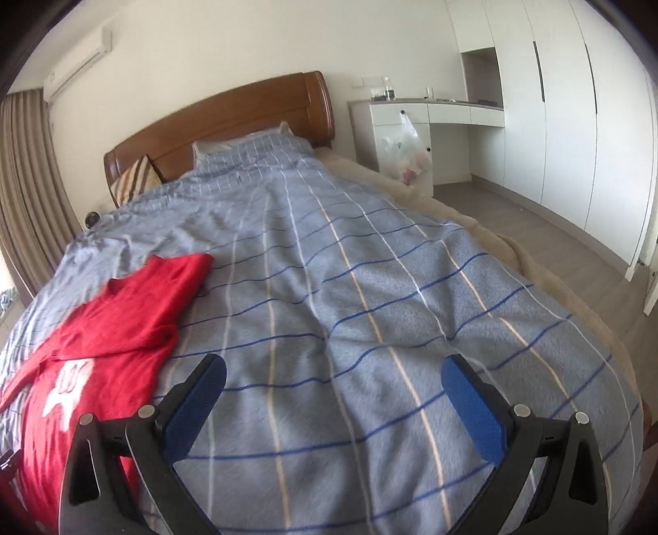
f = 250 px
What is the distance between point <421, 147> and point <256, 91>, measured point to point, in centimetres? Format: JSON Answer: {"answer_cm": 117.7}
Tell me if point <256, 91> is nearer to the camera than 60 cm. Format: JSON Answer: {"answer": false}
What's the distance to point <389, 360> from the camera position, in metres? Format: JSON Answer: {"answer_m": 0.159}
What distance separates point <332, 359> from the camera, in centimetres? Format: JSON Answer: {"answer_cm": 18.7}
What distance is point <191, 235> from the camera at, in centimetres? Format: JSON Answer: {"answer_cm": 44.9}
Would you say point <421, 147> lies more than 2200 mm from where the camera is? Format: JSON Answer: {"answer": false}
